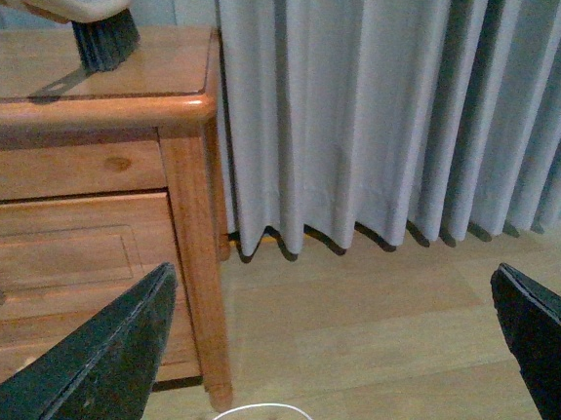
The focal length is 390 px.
1. How far left or right should I steer the arm to line up with the brush, in inches?
8.9 inches to the left, roughly.
2. Give the along-axis distance from the fingertip plane to the brush. Answer in inches.
15.1 inches or so.
3. To aim straight at the brush, how far up or down in the end effector's frame should the gripper travel, in inches?
Move 0.6 inches up.
